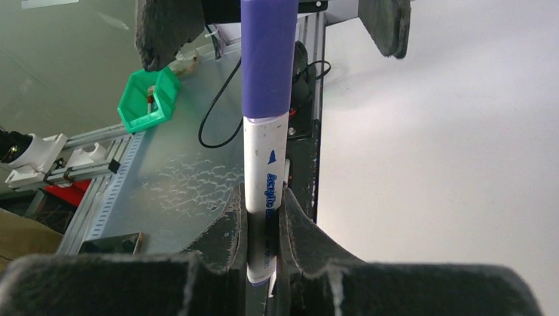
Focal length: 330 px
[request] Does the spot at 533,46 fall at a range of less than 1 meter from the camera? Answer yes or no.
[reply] Yes.
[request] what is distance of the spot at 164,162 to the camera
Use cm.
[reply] 71.6 centimeters.
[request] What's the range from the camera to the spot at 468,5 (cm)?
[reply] 63.0 centimeters.
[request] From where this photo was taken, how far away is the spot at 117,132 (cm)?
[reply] 85.3 centimeters.
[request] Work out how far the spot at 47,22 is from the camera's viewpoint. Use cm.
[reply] 110.7 centimeters.
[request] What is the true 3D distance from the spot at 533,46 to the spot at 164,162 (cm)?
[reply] 71.2 centimeters.
